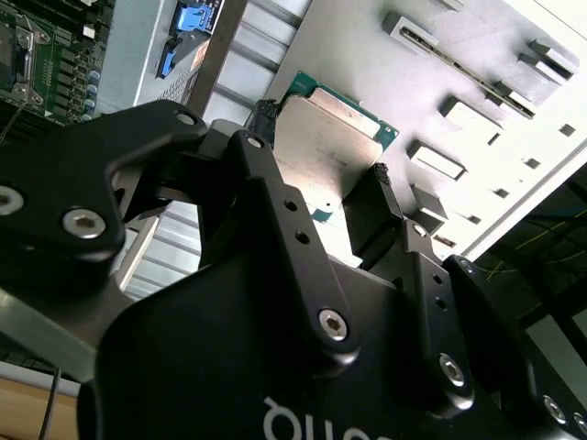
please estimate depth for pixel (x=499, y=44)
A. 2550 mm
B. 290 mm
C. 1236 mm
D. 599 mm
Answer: B
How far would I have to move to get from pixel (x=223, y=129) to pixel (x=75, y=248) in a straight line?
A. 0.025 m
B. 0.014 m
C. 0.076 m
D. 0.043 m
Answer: C
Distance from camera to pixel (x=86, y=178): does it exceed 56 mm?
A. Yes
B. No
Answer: A
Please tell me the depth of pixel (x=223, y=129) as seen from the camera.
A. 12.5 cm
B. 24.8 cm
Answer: A
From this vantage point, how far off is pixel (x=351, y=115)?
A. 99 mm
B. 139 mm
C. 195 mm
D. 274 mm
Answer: B
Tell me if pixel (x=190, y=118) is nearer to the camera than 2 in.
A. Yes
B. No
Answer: B
